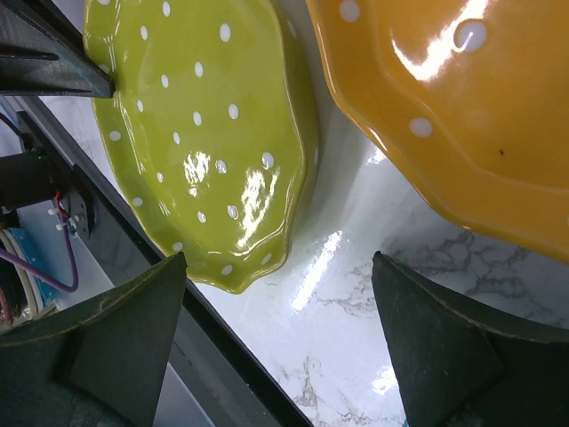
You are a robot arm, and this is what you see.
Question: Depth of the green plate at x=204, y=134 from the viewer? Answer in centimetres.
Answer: 19.2

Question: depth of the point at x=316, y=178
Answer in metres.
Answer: 0.159

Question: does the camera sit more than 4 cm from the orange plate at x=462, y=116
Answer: Yes

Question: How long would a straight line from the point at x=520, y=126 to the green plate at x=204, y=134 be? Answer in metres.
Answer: 0.148

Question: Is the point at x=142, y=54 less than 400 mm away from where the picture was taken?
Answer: Yes

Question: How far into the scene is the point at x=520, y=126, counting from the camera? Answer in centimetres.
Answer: 9.3

